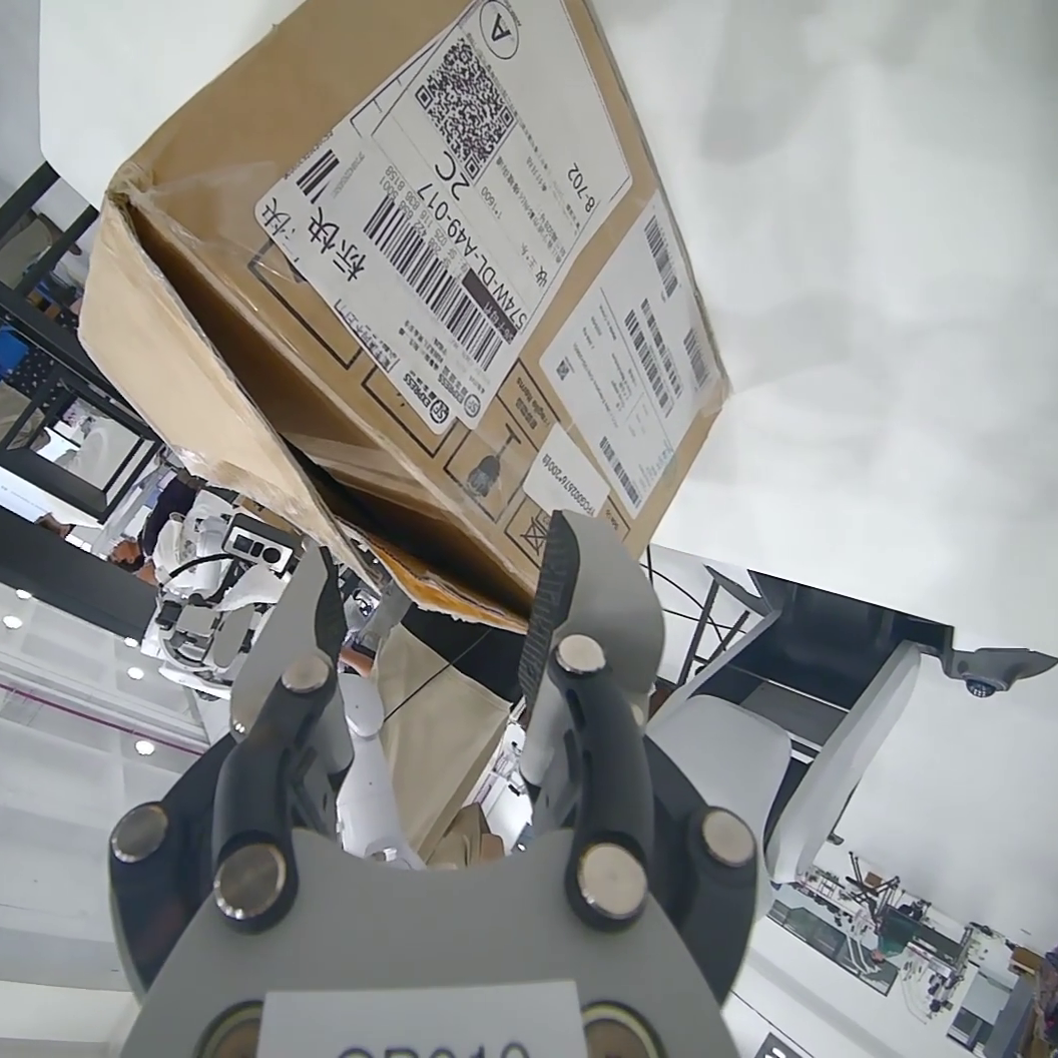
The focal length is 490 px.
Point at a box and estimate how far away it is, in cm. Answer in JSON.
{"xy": [429, 301], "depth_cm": 13.9}
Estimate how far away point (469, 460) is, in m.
0.162
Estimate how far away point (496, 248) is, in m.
0.148
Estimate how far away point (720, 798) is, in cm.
55.0
